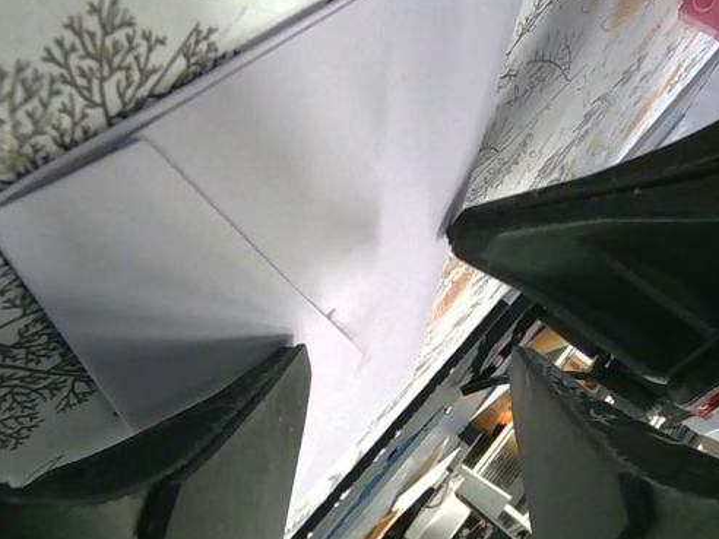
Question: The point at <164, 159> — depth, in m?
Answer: 0.078

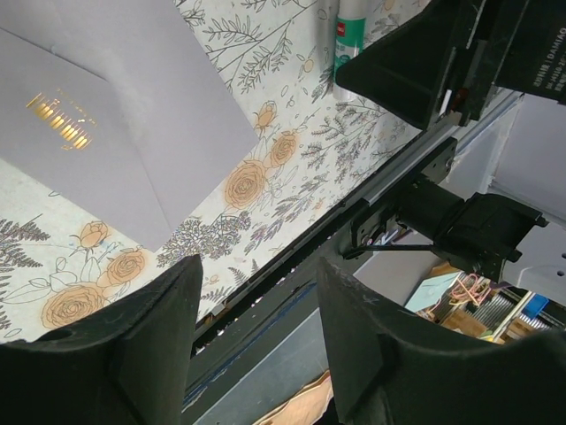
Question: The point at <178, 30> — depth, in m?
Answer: 0.196

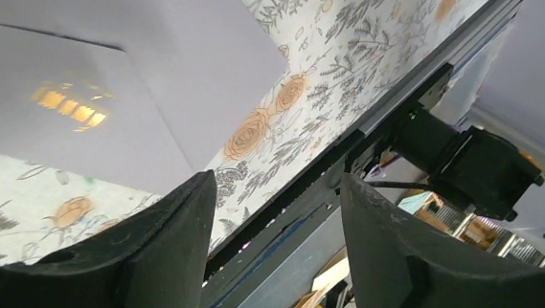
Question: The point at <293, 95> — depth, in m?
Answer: 0.289

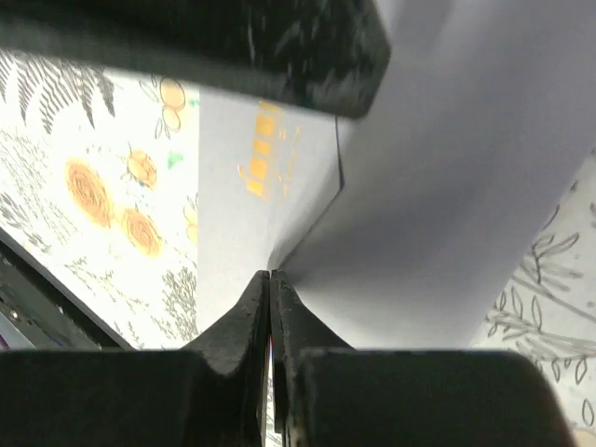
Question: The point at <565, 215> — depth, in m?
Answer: 0.098

